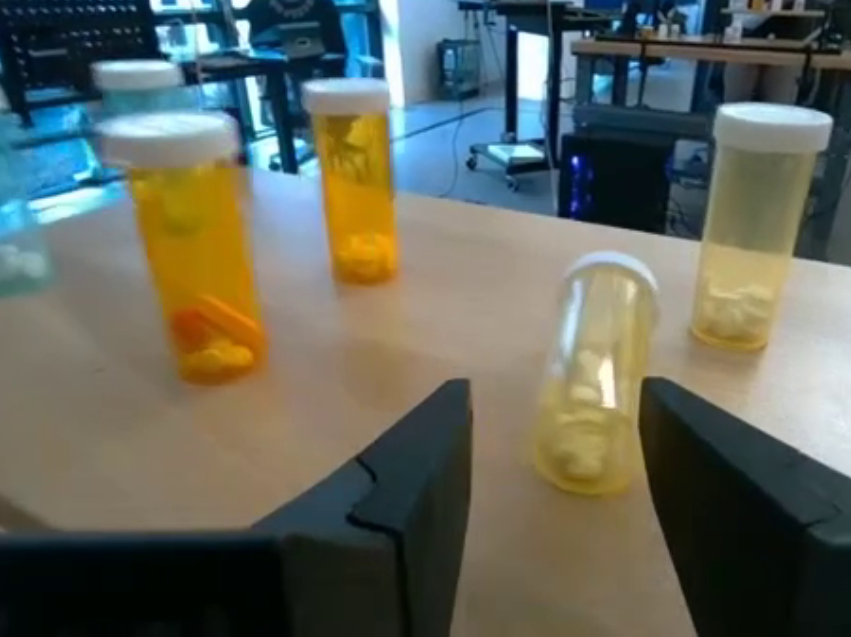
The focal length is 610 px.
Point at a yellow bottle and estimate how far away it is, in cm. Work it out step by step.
Location: (770, 137)
Edges: (707, 216), (796, 234)
Span in the image = √((796 - 707)² + (234 - 216)²) = 91 px
Real span ≈ 2.2 cm
Depth = focal length · real span / span in the image = 610 · 2.2 / 91 = 14.7 cm
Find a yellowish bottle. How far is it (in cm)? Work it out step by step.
Location: (347, 104)
Edges: (323, 183), (393, 178)
Span in the image = √((393 - 323)² + (183 - 178)²) = 70 px
Real span ≈ 2.2 cm
Depth = focal length · real span / span in the image = 610 · 2.2 / 70 = 19.2 cm
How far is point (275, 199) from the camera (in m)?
0.288
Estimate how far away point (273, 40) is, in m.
2.749
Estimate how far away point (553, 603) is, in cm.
10.0
